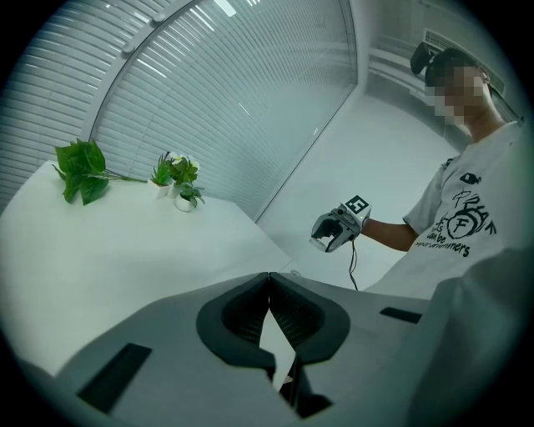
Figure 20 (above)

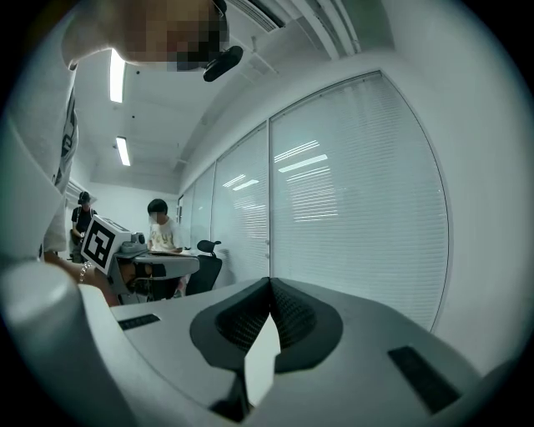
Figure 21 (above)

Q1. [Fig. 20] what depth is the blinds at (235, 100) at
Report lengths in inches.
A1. 15.1 inches

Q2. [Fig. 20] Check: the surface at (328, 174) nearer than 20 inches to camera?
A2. no

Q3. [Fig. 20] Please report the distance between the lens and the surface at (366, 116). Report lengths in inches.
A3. 32.6 inches

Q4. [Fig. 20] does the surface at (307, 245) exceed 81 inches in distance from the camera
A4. no

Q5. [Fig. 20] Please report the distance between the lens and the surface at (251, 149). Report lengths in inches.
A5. 23.8 inches

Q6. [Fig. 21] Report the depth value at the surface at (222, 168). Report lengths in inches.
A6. 68.9 inches

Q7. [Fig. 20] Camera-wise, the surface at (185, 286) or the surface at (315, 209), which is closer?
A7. the surface at (185, 286)

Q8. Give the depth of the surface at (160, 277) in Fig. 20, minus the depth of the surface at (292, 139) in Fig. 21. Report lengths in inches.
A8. -30.9 inches

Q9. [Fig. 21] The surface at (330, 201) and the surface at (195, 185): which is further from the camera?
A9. the surface at (195, 185)

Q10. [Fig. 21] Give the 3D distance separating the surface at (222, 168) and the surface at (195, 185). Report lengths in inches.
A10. 49.8 inches

